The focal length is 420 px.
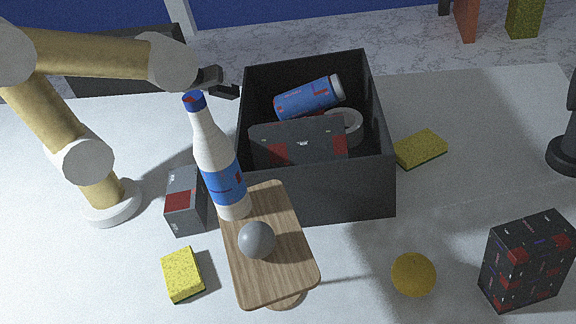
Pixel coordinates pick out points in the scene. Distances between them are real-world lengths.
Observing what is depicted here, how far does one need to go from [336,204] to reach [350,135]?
231 millimetres

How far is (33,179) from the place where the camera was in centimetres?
116.2

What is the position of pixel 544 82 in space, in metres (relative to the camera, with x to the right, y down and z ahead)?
(0.661, -0.205, 1.095)

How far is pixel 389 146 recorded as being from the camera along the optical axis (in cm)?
76.6

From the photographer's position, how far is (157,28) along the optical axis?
1.685 m

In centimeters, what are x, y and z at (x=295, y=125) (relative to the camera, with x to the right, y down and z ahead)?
(1.5, -7.5, 86.0)

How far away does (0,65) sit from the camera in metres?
0.698

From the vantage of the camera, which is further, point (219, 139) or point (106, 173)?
point (106, 173)

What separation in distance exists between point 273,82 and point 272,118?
4.54 inches

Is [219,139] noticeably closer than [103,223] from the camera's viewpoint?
Yes

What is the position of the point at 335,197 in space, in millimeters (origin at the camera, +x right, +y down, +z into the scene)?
(92, 68, 818)

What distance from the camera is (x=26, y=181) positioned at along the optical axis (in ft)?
3.811

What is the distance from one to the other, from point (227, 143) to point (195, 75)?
35.4cm

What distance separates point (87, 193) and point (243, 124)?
379 millimetres

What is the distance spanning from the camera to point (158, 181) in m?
1.067

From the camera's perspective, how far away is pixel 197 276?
0.800 metres

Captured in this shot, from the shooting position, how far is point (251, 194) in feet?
2.450

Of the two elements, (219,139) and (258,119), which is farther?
(258,119)

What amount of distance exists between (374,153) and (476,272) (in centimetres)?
35.9

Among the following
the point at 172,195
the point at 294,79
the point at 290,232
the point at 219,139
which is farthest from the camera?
the point at 294,79

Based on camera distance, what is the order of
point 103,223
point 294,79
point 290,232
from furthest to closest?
point 294,79, point 103,223, point 290,232

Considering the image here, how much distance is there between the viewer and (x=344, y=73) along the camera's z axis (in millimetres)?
1083

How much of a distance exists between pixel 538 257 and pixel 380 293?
261 mm
